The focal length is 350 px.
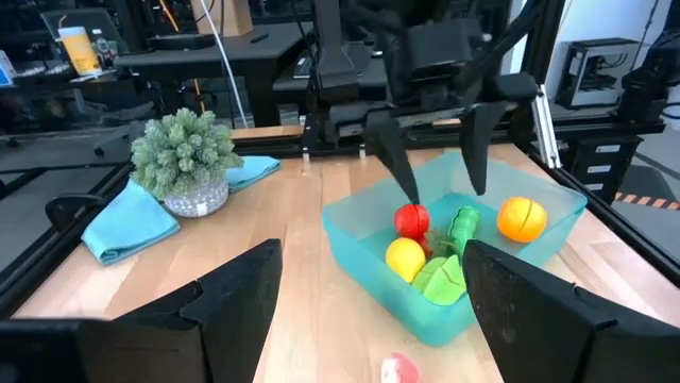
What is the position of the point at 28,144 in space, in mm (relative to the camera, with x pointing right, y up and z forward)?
(-2772, 447, 2997)

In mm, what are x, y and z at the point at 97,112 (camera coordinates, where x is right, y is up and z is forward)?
(-1901, 639, 2633)

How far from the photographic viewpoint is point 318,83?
0.596m

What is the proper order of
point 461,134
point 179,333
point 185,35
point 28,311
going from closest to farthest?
point 179,333
point 461,134
point 28,311
point 185,35

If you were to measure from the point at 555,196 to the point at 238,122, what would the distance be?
817 millimetres

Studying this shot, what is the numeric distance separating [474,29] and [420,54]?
48 millimetres

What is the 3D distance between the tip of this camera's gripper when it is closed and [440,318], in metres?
0.203

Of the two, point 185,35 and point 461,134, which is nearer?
point 461,134

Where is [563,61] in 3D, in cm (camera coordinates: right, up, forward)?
(194.0, 117.6, 299.7)

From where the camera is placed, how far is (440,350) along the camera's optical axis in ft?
1.015

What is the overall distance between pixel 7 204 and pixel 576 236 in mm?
2950

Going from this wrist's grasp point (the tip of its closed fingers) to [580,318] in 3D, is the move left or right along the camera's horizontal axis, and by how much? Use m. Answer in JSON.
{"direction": "right", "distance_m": 0.033}

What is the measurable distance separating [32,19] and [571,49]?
14.918 feet

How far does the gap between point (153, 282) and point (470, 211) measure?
39.4 centimetres

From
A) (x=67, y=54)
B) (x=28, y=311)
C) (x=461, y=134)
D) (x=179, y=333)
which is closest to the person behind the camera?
(x=179, y=333)

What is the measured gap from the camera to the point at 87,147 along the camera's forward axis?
2.856 meters

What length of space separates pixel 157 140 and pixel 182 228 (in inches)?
4.96

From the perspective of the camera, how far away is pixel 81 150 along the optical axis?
2.819 m

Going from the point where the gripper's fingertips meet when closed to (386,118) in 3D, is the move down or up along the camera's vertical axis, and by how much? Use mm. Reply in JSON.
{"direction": "up", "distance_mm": 87}

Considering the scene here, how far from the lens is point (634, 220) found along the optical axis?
1.740 meters

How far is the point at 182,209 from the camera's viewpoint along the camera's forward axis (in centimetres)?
48.6

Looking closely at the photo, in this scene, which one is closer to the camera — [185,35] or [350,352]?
[350,352]

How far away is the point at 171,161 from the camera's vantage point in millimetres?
442

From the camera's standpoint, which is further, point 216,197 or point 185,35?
point 185,35

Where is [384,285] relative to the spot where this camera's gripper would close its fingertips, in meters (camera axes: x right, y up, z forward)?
(0.029, -0.068, 0.220)

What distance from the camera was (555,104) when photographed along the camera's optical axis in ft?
10.302

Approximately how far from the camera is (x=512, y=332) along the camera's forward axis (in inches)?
3.20
